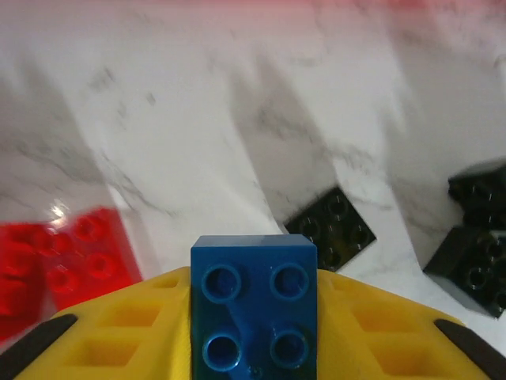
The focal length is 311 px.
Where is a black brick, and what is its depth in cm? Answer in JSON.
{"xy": [332, 225], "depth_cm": 13.9}
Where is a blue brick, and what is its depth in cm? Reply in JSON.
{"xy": [253, 325], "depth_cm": 7.7}
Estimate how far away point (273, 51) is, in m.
0.166
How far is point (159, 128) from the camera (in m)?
0.157
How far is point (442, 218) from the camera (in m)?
0.166
